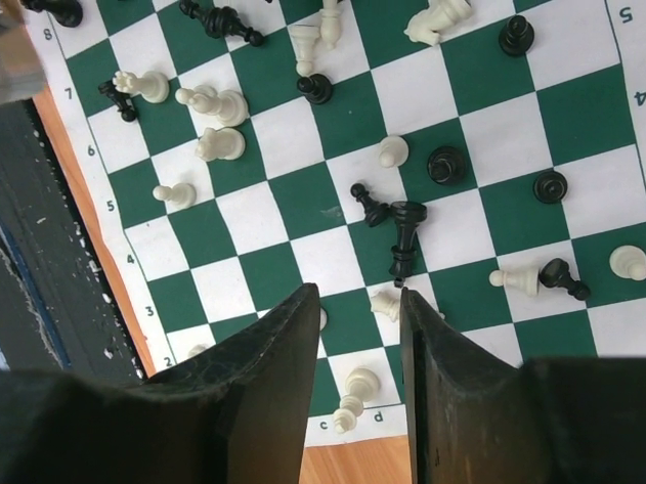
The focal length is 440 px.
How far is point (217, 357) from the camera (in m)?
0.087
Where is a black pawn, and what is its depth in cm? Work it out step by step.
Location: (556, 276)
Edge pixels: (545, 264), (581, 300)
Size in pixels = √((581 - 545)² + (300 - 264)²) = 51 px
Actual size ≈ 2.4 cm
Distance = focal length · actual size / size in pixels = 440 · 2.4 / 51 = 20.7 cm
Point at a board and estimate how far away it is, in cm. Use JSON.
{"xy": [568, 110], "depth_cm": 20.6}
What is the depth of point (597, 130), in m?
0.204
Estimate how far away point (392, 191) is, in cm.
23.5
